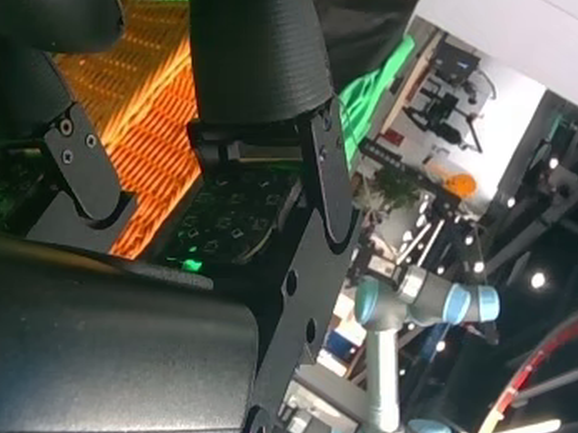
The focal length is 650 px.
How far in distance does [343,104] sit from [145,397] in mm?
1134

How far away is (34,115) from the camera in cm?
11.6

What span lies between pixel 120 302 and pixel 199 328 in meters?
0.01

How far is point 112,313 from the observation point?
6.4cm

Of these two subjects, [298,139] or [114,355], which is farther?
[298,139]

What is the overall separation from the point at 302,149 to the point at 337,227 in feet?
0.05

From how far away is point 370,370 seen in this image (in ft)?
5.77

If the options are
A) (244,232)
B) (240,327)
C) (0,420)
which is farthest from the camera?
(244,232)

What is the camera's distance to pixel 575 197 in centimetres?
603.9

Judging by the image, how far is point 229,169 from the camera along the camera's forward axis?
0.11 metres

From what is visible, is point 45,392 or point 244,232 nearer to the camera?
point 45,392

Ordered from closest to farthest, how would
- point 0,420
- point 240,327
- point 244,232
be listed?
point 0,420, point 240,327, point 244,232

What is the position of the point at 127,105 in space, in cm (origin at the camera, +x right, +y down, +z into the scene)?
(-9.7, -6.6, 38.1)

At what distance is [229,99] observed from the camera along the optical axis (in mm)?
106

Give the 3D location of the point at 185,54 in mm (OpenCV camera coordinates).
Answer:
(-68, -107, 415)

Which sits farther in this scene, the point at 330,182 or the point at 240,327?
the point at 330,182

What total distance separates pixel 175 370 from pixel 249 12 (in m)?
0.06

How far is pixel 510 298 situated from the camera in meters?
6.29

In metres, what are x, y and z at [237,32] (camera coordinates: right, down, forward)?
(-0.008, -0.030, 0.101)

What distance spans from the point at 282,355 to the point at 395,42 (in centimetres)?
121.7

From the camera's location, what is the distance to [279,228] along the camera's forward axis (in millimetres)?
107

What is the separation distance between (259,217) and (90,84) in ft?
1.09

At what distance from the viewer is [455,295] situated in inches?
51.89
